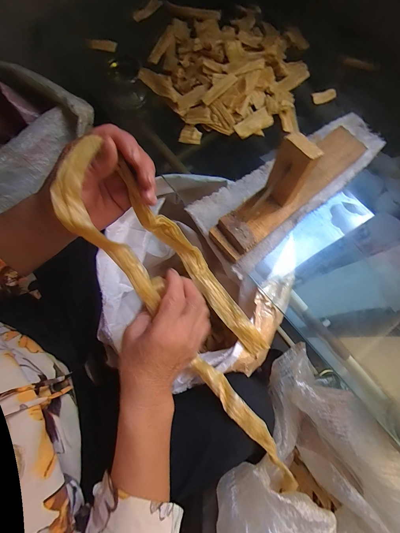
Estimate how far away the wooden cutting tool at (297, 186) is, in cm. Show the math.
Edges: (213, 242), (346, 129)
True size across the view ~ 23.1 cm
Size in the image = sqrt((346 - 213)**2 + (242 - 129)**2) = 175 px
Focal length ~ 250 px
Depth = focal length * true size / size in the image = 250 * 23.1 / 175 = 33.0 cm
